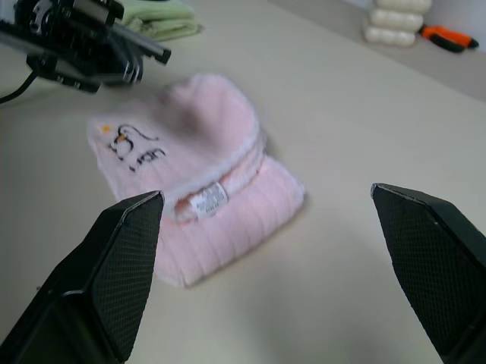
Query: In terms of distance to the camera, which is greater: the small white care label seen at (211, 199) or the light green towel seen at (162, 20)? Tell me briefly.
Result: the light green towel
Query: I'd like to know the width of the small white care label seen at (211, 199). Tell me briefly.
Result: Close to 19 millimetres.
Query: If I drew a straight line from the light green towel seen at (162, 20) to the small white care label seen at (211, 199), how long would it be? Tell me briefly.
Result: approx 367 millimetres
